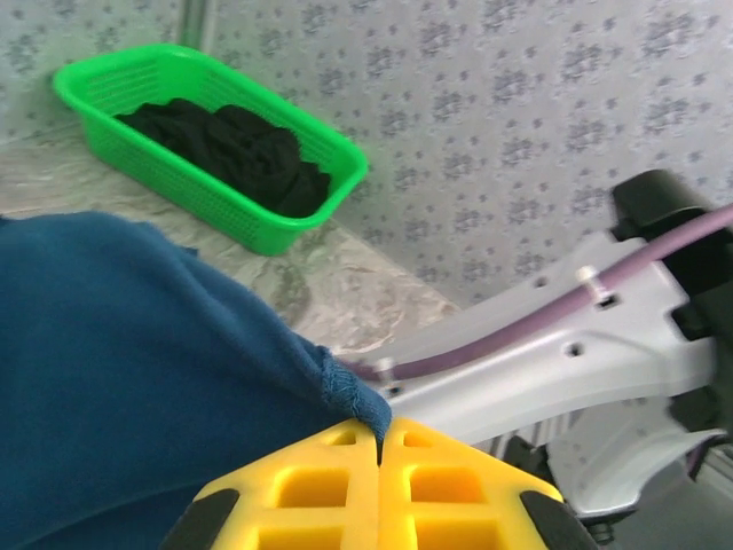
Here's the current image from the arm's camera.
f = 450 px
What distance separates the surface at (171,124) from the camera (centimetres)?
around 57.2 centimetres
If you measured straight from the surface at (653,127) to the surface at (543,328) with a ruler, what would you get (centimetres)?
around 48.2 centimetres
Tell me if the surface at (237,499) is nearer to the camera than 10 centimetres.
yep
